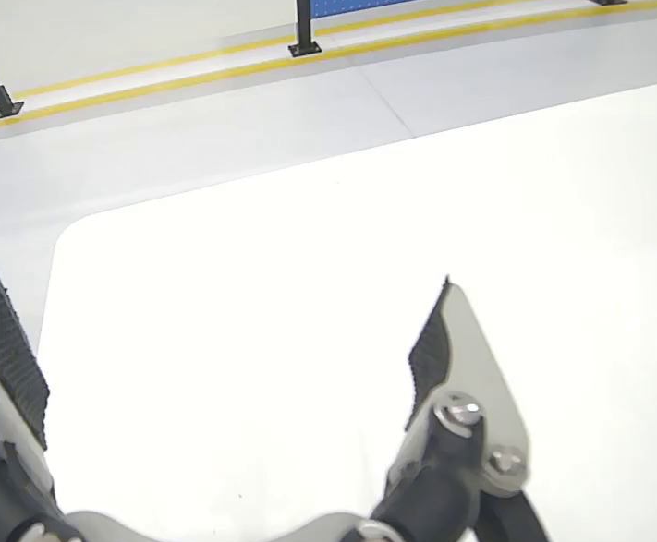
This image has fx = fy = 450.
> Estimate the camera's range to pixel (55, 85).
1.872 m.
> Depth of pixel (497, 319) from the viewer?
0.262 m.
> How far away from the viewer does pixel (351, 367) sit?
0.238 m.
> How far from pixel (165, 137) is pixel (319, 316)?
1.626 m.
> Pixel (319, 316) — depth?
0.260 m.
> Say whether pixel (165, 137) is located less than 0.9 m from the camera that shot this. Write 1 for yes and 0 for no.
0
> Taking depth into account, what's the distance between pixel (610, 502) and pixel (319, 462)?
0.117 m.
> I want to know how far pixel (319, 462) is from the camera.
0.204 m.
